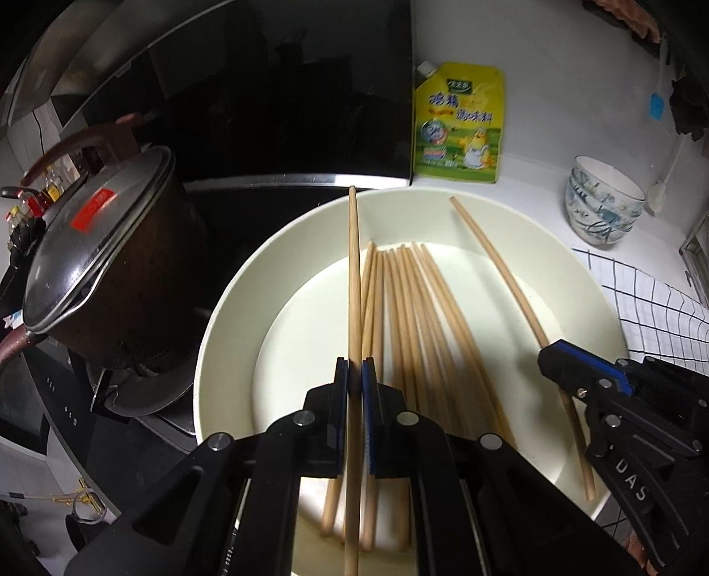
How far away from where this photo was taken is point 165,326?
166mm

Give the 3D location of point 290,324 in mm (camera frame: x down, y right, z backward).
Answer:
(22, -51, -214)

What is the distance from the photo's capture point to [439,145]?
316 mm

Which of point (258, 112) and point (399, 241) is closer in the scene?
point (399, 241)

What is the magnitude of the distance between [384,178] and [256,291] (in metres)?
0.245

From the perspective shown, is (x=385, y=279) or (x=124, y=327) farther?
(x=385, y=279)

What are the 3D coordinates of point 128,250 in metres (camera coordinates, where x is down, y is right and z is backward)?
(-0.028, -0.132, -0.117)

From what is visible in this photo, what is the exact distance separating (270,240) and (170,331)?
0.347 ft

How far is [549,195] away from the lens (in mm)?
325

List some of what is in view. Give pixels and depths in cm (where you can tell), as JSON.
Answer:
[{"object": "dark lidded pot", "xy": [98, 266]}, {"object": "cream plate", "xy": [231, 310], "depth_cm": 16.9}]

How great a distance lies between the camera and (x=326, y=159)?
33.6cm

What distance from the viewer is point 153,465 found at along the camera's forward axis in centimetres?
16.4

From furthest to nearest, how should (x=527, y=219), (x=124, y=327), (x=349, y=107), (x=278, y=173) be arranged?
(x=278, y=173) > (x=349, y=107) > (x=527, y=219) > (x=124, y=327)

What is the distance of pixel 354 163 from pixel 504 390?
12.43 inches

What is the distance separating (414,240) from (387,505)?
0.716 feet

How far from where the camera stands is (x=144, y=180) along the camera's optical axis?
126 millimetres

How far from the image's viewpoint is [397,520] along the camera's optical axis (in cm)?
12.7

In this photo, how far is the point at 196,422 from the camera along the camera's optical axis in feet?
0.393
